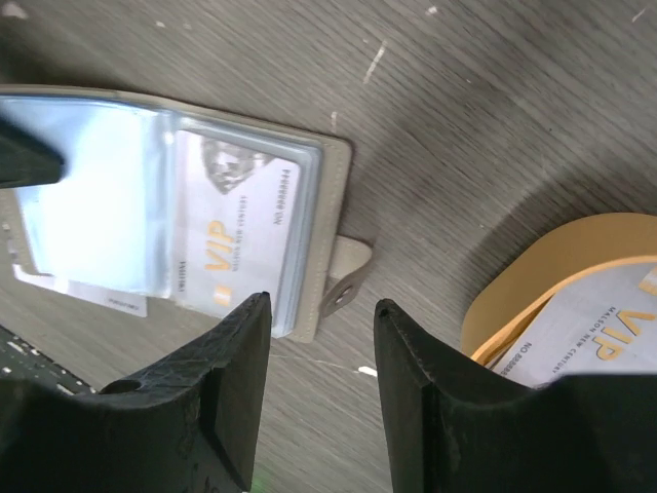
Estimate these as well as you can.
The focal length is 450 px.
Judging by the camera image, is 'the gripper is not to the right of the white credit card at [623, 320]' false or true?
true

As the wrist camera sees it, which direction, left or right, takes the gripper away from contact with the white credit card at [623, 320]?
left

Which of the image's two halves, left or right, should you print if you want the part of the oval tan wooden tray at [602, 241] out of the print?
left

